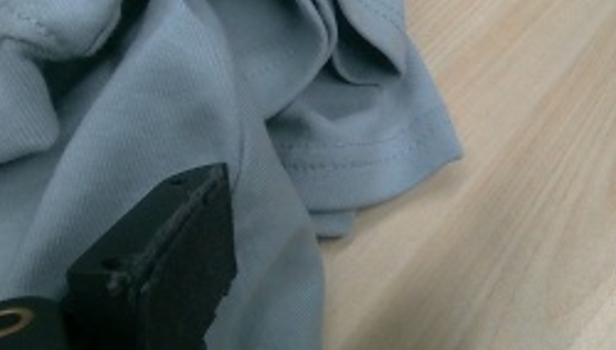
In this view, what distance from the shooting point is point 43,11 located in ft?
0.328

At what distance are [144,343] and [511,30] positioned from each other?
0.159 metres

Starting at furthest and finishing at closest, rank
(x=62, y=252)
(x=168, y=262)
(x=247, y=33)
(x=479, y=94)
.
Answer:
(x=479, y=94)
(x=247, y=33)
(x=62, y=252)
(x=168, y=262)

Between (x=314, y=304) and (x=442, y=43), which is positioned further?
(x=442, y=43)

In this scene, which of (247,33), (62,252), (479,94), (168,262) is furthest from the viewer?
(479,94)

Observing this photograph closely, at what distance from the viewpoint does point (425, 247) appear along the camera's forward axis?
0.144 m

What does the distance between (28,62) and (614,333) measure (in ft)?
0.491

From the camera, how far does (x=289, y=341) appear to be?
11.0cm

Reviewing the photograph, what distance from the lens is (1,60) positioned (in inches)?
4.04

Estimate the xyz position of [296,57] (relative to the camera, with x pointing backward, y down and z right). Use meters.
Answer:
(-0.128, -0.028, -0.002)

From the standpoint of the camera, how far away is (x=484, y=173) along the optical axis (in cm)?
15.4

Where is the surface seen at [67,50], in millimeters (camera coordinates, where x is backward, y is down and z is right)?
(-102, -22, -43)

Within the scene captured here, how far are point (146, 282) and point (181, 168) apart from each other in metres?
0.030

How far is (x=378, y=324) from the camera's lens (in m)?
0.136

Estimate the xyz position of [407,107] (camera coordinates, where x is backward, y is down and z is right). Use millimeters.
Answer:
(-154, -20, 29)

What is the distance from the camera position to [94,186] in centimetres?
8.9

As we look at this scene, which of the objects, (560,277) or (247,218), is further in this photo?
(560,277)

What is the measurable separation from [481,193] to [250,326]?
81mm

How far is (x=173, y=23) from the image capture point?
99 mm

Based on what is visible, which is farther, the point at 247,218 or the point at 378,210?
the point at 378,210

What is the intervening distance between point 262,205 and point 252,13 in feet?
0.173

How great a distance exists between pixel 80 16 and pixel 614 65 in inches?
6.43

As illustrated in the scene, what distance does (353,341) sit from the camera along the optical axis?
13.4 centimetres
